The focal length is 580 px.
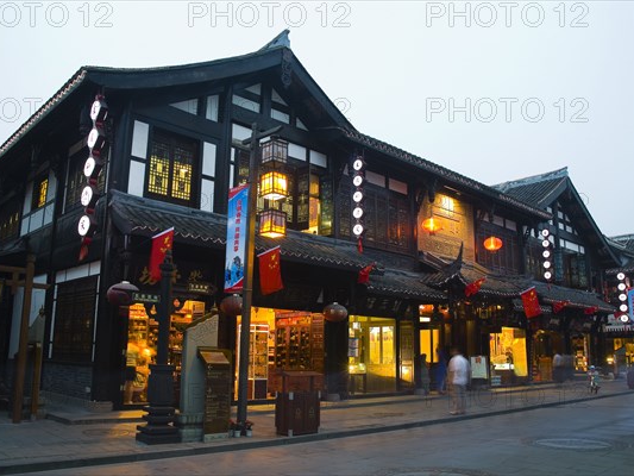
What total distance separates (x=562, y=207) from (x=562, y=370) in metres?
11.1

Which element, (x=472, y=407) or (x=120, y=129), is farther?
(x=472, y=407)

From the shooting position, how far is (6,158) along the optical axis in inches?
803

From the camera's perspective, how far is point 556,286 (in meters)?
33.7

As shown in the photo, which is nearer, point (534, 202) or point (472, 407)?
point (472, 407)

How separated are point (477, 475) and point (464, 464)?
93cm

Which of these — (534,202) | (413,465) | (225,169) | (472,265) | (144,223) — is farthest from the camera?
(534,202)

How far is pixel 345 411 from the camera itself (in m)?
17.1

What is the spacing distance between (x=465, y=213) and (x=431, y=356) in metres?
7.32

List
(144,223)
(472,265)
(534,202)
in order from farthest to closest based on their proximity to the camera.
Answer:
(534,202)
(472,265)
(144,223)

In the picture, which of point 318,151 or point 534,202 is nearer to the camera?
point 318,151

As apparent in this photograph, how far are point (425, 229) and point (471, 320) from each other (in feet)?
14.3

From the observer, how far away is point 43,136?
1864 centimetres

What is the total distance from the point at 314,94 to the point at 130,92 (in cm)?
655

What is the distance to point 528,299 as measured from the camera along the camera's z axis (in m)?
24.7

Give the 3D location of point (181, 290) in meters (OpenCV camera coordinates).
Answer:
(-3.62, 1.41, 15.40)

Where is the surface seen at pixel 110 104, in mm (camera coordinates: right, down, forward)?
(-5673, -3668, 15787)

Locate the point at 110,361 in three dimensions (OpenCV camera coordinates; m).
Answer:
(-5.19, 3.09, 14.44)

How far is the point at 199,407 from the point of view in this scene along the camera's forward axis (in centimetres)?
1143

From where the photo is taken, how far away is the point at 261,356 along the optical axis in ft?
61.3

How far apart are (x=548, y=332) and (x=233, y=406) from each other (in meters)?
22.2

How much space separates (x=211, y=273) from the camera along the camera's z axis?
16330mm

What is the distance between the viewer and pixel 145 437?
10630mm
